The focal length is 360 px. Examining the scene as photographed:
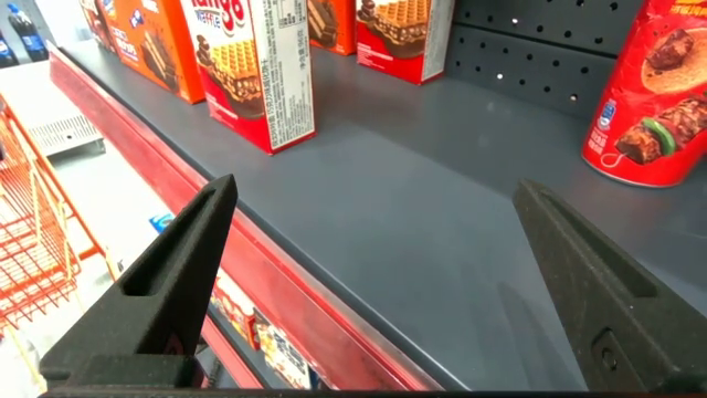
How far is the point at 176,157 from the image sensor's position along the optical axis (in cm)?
26.5

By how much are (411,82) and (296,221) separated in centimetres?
20.3

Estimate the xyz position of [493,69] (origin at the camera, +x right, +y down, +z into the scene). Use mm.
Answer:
(133, -122, 339)

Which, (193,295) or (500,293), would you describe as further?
(500,293)

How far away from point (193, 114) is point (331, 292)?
0.213 metres

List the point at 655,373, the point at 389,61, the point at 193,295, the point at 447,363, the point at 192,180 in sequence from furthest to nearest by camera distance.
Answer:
the point at 389,61, the point at 192,180, the point at 447,363, the point at 193,295, the point at 655,373

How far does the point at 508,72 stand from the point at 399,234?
222mm

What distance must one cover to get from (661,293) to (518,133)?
0.219 metres

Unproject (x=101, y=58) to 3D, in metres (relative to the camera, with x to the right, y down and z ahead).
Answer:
(-0.287, -0.160, 0.409)

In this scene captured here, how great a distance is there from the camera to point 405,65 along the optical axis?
1.145ft

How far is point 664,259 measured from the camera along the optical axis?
0.624 feet

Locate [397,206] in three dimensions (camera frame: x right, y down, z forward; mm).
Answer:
(27, 5, 219)

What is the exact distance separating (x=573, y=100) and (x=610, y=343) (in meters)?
0.291

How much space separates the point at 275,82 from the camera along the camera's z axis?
0.224 metres

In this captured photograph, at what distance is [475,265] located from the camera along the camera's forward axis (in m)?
0.187

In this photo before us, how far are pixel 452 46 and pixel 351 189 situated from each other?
0.215m

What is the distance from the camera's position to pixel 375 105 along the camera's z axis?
1.000 ft

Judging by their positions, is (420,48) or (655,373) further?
(420,48)

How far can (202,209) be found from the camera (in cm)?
10.4

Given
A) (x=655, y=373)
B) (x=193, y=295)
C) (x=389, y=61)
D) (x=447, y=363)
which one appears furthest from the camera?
(x=389, y=61)

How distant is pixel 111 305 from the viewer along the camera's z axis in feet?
0.237

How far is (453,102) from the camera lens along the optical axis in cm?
30.9

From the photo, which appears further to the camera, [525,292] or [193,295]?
[525,292]
